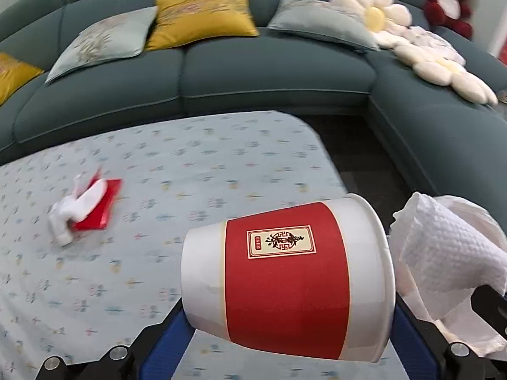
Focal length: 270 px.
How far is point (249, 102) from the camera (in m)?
0.809
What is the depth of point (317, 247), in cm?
10.4
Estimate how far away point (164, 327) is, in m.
0.085
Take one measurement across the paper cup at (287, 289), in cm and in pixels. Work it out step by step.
Physical span: about 6.6 cm
Opposite edges: (284, 354), (291, 207)
Span in the image = sqrt((291 - 284)^2 + (354 - 207)^2) = 147 px
